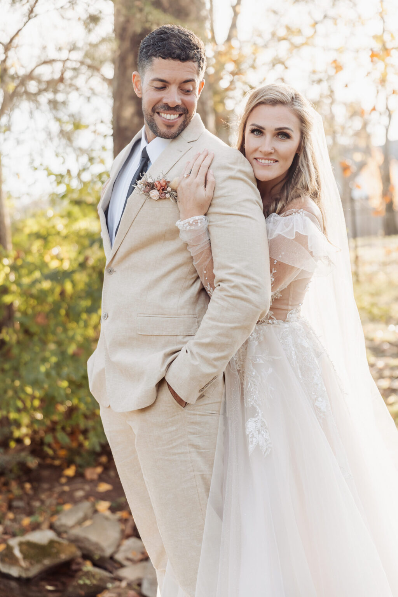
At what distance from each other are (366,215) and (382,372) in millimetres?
22526

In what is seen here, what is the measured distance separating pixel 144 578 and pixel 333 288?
2.07m

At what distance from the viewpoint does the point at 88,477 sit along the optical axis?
423 centimetres

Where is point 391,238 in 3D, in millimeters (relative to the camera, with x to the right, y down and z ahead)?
(7293, -2279, 20000)

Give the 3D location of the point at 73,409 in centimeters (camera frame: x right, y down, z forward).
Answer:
(-103, 91, 434)

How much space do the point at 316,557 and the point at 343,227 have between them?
136 centimetres

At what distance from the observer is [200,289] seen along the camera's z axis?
2.03m

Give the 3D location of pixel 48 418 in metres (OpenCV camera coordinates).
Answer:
(-1.17, 0.93, 4.12)

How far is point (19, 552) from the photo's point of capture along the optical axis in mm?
3311

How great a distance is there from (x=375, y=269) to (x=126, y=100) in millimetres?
12002

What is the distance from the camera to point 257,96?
7.02 feet

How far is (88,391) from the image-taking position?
13.0 feet

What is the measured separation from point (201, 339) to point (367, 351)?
5726mm

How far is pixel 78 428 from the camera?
4496mm

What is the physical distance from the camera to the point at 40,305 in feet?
13.7

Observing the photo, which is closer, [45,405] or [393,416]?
[45,405]

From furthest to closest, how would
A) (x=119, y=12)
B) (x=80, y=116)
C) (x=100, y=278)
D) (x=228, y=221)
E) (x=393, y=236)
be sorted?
1. (x=393, y=236)
2. (x=80, y=116)
3. (x=100, y=278)
4. (x=119, y=12)
5. (x=228, y=221)

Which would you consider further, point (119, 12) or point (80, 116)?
point (80, 116)

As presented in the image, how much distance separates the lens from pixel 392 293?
35.1 ft

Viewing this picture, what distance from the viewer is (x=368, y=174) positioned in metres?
23.2

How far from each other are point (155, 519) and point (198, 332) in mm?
985

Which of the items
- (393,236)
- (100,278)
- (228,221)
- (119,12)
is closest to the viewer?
(228,221)
